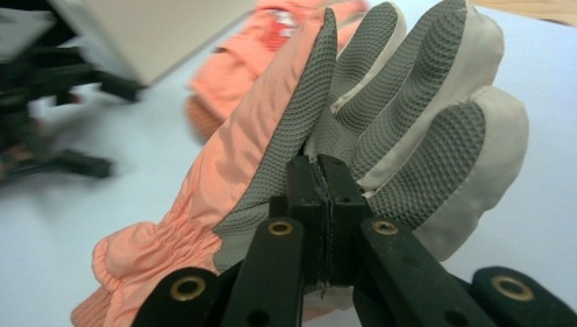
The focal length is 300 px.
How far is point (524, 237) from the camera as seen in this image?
170mm

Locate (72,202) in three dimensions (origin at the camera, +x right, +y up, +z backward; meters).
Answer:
(-0.189, -0.034, -0.258)

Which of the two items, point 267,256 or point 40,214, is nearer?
point 267,256

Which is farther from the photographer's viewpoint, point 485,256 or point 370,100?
point 485,256

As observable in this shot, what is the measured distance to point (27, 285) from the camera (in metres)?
0.222

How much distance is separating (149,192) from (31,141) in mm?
95

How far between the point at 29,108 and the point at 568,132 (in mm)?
404

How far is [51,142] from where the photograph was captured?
0.307 metres

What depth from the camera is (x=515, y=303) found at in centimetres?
5.0

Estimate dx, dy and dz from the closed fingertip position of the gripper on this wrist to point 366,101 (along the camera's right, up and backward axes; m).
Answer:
(0.022, 0.030, -0.002)

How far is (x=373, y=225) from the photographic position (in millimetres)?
71

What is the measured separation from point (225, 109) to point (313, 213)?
0.571 ft

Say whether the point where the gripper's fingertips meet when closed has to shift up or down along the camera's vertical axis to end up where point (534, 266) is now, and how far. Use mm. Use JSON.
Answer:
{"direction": "down", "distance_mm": 50}

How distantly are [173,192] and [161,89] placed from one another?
13.8 centimetres

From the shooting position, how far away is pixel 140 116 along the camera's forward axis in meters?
0.304

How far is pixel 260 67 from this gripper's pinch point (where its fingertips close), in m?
0.156

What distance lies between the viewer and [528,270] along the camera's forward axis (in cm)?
16.1

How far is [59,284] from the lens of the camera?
21.8 centimetres

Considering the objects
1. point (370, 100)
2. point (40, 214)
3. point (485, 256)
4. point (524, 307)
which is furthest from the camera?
point (40, 214)

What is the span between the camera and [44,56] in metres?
0.264

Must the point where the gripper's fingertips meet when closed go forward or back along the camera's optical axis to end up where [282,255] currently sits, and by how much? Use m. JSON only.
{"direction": "back", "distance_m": 0.052}

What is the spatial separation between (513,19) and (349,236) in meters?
0.318

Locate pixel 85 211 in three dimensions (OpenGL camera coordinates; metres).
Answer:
(-0.173, -0.041, -0.250)

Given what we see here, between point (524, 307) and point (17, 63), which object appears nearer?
point (524, 307)

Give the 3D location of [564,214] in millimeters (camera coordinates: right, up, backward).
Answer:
(162, -30, -172)

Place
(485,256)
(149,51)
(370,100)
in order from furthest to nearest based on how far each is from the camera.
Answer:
(149,51), (485,256), (370,100)

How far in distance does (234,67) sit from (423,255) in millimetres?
220
